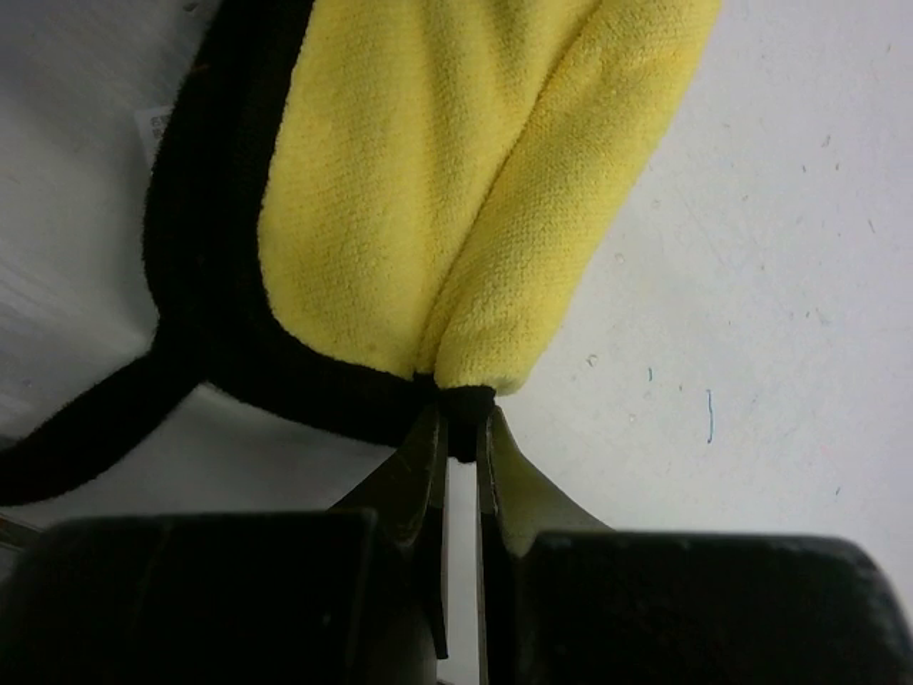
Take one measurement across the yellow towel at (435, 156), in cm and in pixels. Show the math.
True size ≈ 8.5 cm
Endpoints: (283, 117), (620, 204)
Apparent size = √((620 - 283)² + (204 - 117)²) = 348 px
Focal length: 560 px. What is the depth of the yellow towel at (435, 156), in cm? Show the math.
Distance from the camera = focal length · true size / apparent size = 560 · 8.5 / 348 = 13.7 cm
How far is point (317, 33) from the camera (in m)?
0.121
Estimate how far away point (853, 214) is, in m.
0.269
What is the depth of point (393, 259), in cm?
13.6
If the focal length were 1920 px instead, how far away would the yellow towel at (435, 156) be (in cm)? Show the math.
Distance from the camera = focal length · true size / apparent size = 1920 · 8.5 / 348 = 46.9 cm
